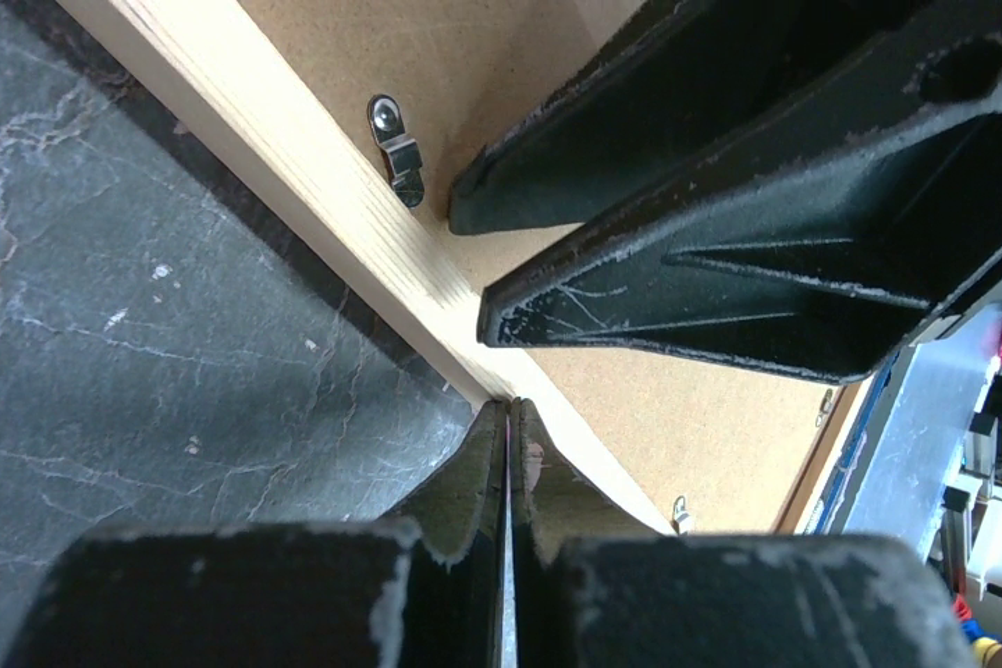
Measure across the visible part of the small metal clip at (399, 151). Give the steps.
Physical size ≈ 2.3 cm
Endpoints: (380, 95), (418, 205)
Size in the image = sqrt((418 - 380)^2 + (205 - 95)^2) = 116 px
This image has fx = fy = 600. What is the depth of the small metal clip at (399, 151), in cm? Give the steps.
Depth = focal length * physical size / size in the image = 600 * 2.3 / 116 = 11.9 cm
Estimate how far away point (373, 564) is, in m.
0.032
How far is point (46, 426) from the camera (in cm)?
10.0
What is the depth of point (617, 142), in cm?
12.6
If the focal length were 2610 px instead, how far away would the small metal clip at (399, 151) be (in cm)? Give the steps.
Depth = focal length * physical size / size in the image = 2610 * 2.3 / 116 = 51.7 cm
